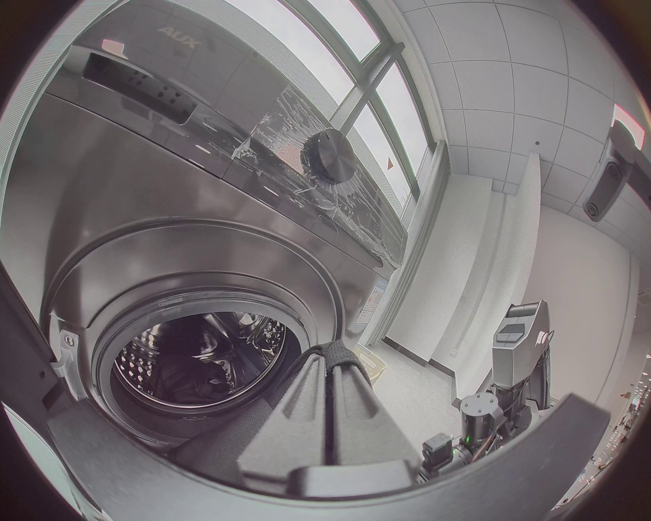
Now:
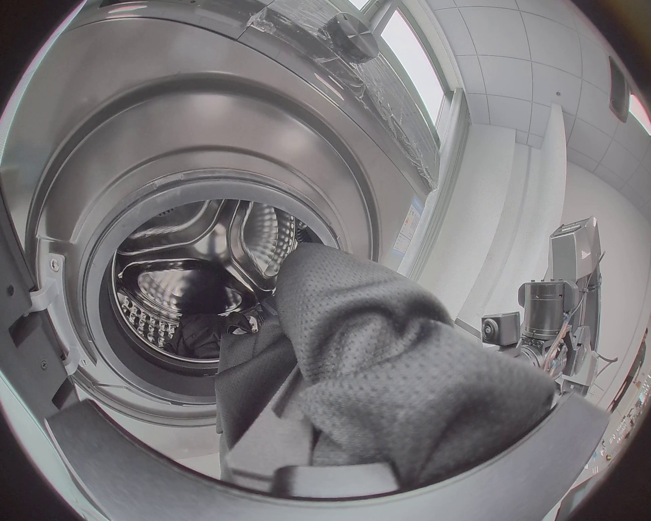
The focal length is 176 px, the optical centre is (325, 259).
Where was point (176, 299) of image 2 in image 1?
[154, 337]
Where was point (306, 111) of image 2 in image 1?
[282, 239]
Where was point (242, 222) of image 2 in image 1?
hidden
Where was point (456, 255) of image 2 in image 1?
[430, 299]
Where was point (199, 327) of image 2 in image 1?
[177, 370]
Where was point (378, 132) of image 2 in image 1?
[346, 241]
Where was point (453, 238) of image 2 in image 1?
[428, 284]
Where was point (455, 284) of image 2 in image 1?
[428, 327]
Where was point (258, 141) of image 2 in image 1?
[242, 265]
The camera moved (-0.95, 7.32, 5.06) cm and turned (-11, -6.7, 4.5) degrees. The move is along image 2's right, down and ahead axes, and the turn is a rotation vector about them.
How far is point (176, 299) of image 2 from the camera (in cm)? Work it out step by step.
Same point in image 1: (154, 337)
Lens distortion: too large to triangulate
Depth by eye ≈ 37.4 cm
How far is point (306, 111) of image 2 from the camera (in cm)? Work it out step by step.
Same point in image 1: (282, 239)
Lens distortion: too large to triangulate
Depth by eye ≈ 11.9 cm
